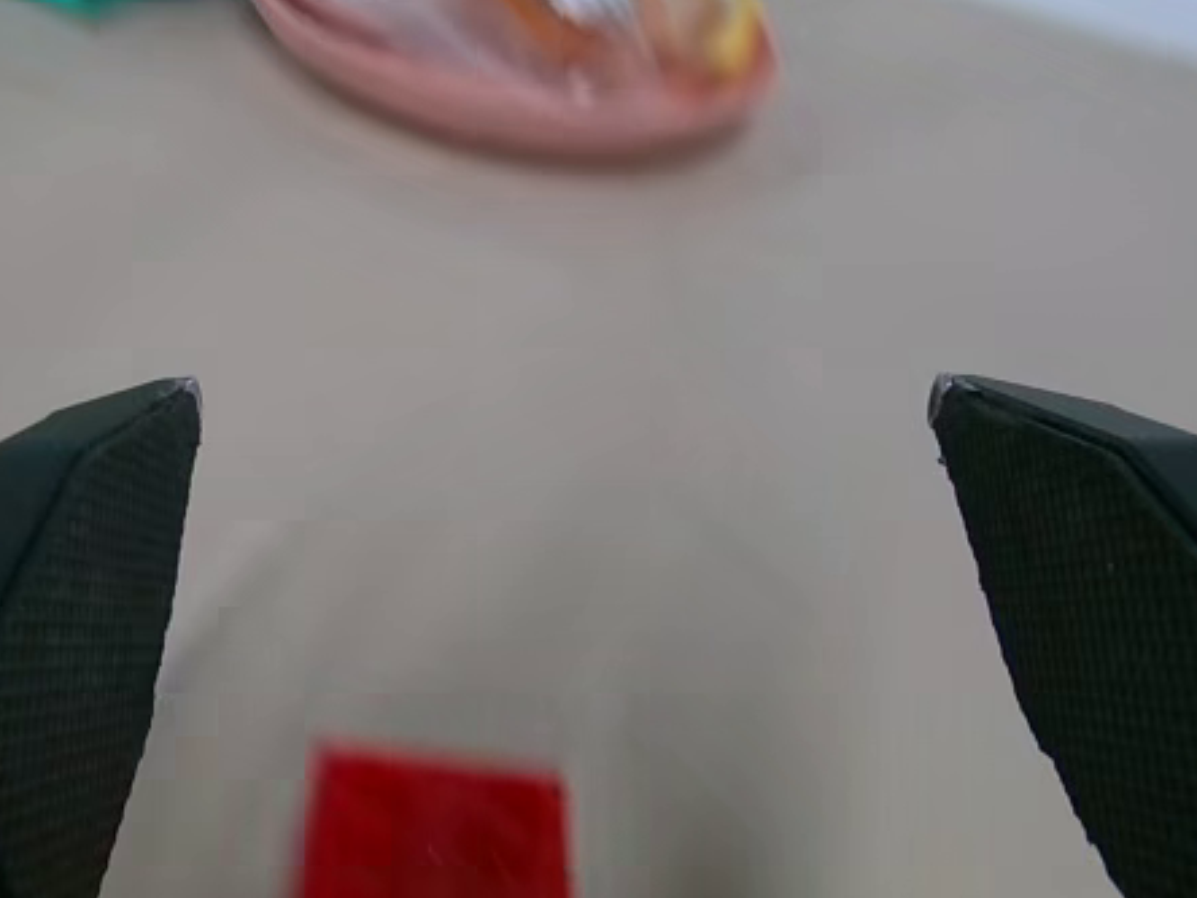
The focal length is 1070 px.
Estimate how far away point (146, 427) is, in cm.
8.8
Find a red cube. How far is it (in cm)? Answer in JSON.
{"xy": [432, 858], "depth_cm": 11.7}
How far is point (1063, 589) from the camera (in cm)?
8.1
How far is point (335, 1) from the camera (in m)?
0.30
